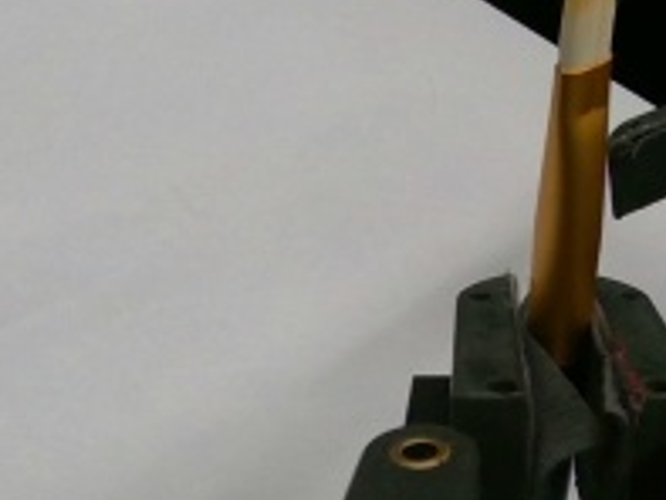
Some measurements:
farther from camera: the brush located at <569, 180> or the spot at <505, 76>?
spot at <505, 76>
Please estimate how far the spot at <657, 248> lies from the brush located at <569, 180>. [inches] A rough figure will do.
12
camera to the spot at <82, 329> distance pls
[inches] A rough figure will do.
10
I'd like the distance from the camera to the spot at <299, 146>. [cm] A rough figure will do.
34
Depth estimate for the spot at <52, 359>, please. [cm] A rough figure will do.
23
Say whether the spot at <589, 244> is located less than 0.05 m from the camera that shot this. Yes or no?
No
